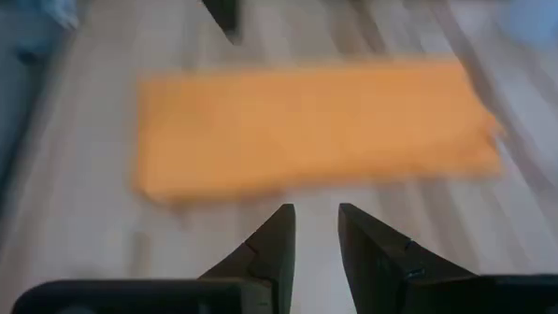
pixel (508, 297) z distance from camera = 3.4 centimetres.
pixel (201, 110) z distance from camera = 32.5 centimetres.
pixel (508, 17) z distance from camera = 45.8 centimetres.
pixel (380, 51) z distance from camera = 41.5 centimetres.
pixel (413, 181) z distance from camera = 30.9 centimetres.
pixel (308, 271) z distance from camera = 24.9 centimetres.
